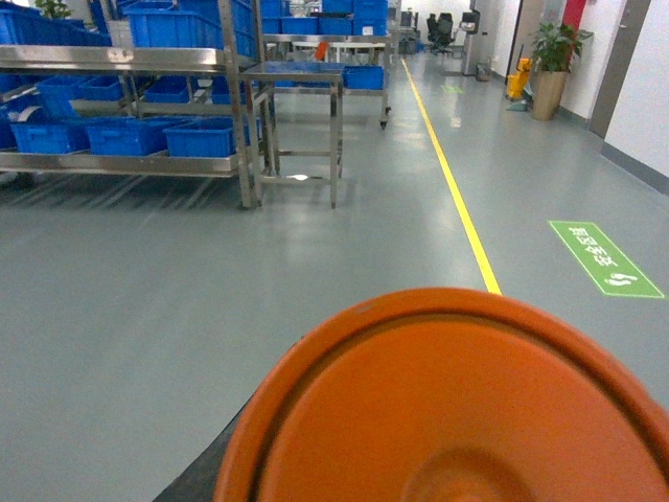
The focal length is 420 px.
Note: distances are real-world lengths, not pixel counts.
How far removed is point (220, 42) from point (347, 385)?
261.7 centimetres

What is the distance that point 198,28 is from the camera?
6.651 feet

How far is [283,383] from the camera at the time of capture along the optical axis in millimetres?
91

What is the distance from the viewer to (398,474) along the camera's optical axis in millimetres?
82

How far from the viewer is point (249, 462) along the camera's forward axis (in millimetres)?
83

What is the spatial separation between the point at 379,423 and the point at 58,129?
2.893 m

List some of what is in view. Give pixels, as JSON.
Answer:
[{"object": "orange cap", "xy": [460, 409]}]

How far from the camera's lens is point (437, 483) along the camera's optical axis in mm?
81

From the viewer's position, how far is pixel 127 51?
6.661 ft

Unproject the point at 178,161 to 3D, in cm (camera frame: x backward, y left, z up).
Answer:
(-232.7, 90.9, 55.0)

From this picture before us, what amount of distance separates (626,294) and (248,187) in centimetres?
204.1

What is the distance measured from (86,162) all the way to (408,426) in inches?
108.87

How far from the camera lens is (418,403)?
8.7 centimetres

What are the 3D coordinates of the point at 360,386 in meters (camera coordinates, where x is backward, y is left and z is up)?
(-0.089, -0.004, -0.027)

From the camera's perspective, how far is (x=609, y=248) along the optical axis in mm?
2238
